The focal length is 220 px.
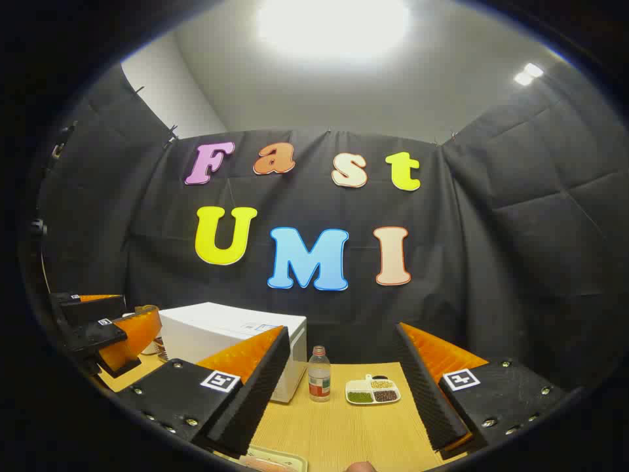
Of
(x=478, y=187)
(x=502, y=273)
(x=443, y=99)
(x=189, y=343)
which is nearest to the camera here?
(x=189, y=343)

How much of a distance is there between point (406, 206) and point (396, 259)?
300mm

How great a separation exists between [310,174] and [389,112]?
5.928ft

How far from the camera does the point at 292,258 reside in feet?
3.01

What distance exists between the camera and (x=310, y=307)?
861 millimetres

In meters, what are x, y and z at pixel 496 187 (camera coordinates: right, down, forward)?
(0.649, -0.211, 0.537)

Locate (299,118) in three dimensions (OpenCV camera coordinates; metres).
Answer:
(-0.232, -1.661, 2.284)

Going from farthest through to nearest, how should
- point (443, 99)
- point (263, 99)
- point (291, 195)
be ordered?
point (263, 99)
point (443, 99)
point (291, 195)

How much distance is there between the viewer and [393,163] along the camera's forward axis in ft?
3.33

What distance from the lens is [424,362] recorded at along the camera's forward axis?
0.08m

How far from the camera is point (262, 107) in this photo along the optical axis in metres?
2.21

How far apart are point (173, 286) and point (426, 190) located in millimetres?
1432

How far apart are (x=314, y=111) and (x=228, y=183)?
1827mm

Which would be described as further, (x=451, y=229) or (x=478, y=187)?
(x=451, y=229)

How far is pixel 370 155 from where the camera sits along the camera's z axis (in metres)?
1.05

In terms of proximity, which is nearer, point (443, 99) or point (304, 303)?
point (304, 303)

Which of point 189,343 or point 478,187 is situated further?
point 478,187

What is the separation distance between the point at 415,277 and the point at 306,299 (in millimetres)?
486

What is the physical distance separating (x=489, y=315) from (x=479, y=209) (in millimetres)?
473

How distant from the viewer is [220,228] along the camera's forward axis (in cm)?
98.8

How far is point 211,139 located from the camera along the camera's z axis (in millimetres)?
1177

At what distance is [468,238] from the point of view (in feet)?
2.27

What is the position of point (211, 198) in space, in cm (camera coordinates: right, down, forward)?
(-56.3, -23.0, 103.4)
